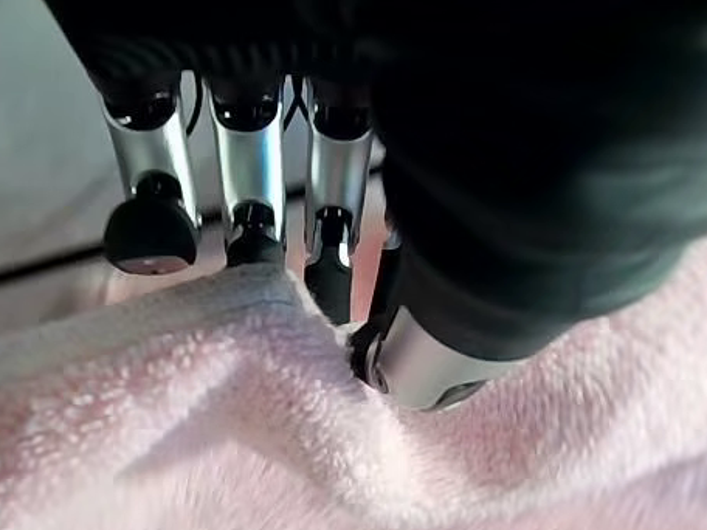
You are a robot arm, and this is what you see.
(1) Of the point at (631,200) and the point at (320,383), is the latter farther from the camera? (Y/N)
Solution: Y
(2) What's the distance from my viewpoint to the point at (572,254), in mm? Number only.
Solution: 81
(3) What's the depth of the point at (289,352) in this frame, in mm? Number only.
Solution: 140
